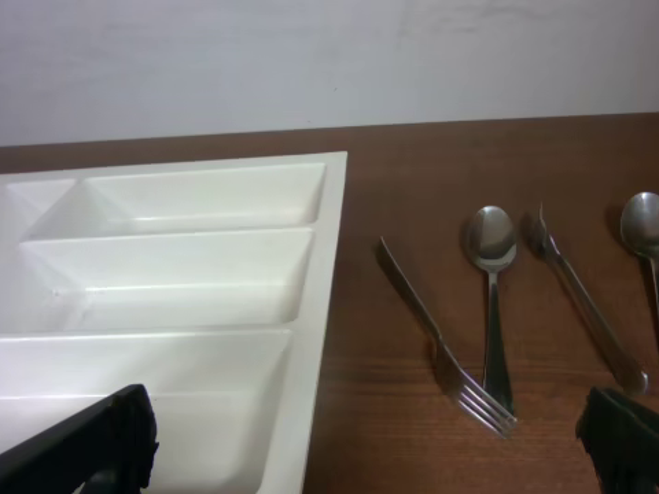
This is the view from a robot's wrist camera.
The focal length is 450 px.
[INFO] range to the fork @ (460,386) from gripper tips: 19.7 centimetres
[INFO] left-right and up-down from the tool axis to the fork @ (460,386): 5.7 centimetres to the right / 12.3 centimetres down
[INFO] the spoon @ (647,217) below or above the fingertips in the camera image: above
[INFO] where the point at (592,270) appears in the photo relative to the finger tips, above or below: above
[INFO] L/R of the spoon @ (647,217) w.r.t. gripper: right
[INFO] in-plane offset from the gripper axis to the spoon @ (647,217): 22.9 centimetres to the right / 5.9 centimetres down
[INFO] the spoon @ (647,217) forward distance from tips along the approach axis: 27.1 centimetres
